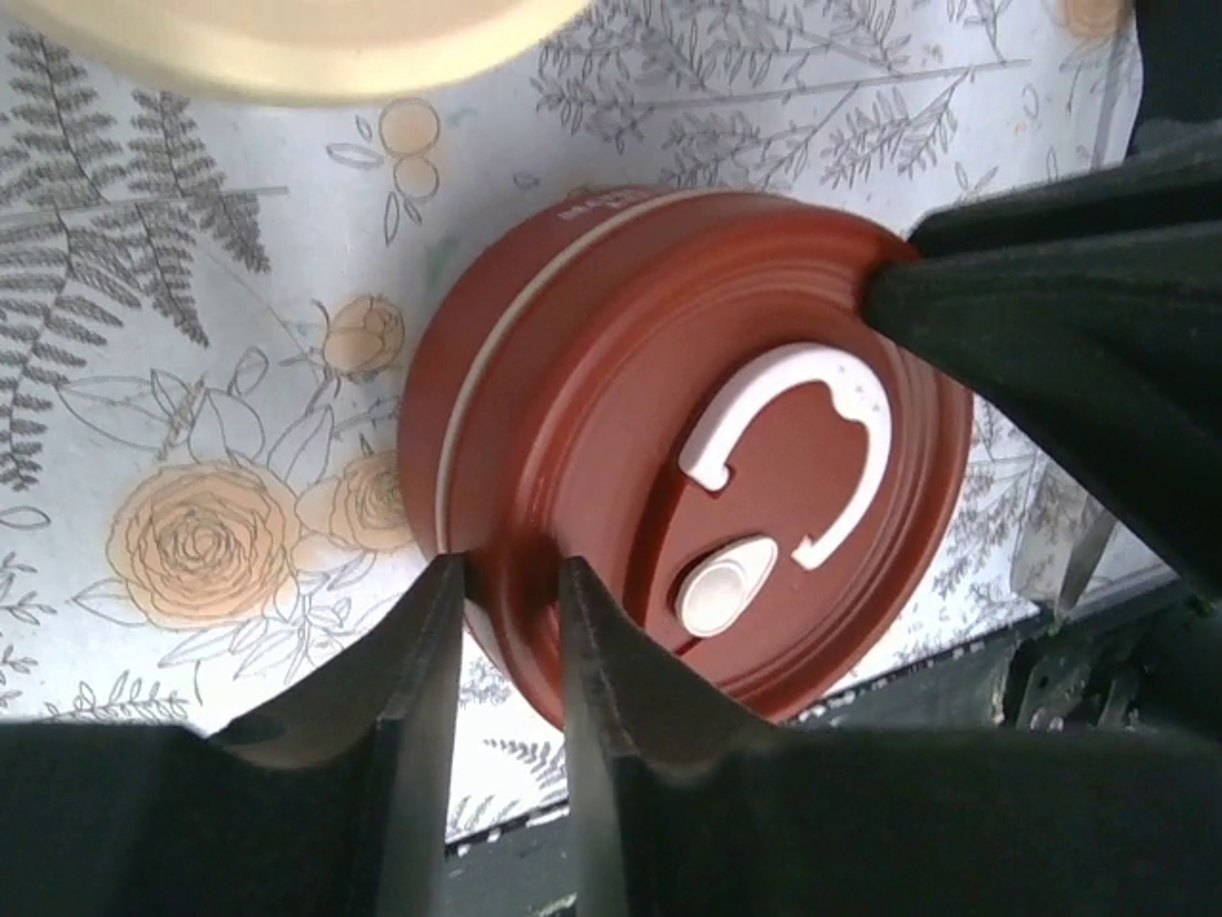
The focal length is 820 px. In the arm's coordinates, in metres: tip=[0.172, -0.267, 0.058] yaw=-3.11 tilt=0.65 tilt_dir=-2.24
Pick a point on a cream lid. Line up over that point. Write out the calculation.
Cream lid: pixel (281, 52)
Going straight down, the gripper lands at: (513, 571)
Offset right in the image: about -0.035 m
Offset up in the image: about 0.082 m
Image right, in the arm's axes = (cos(yaw), sin(yaw)) = (cos(-3.11), sin(-3.11)) = (-1.000, -0.032)
Image up, in the arm's axes = (-sin(yaw), cos(yaw)) = (0.032, -1.000)
Move = offset right * image right + offset up * image up = -0.035 * (-1.000, -0.032) + 0.082 * (0.032, -1.000) = (0.038, -0.081) m
Target = tip + move = (0.172, -0.267) + (0.038, -0.081) = (0.210, -0.348) m
Distance to move = sqrt(0.038^2 + (-0.081)^2) = 0.089 m
Already lined up (within 0.02 m)? 0.089 >= 0.02, so no
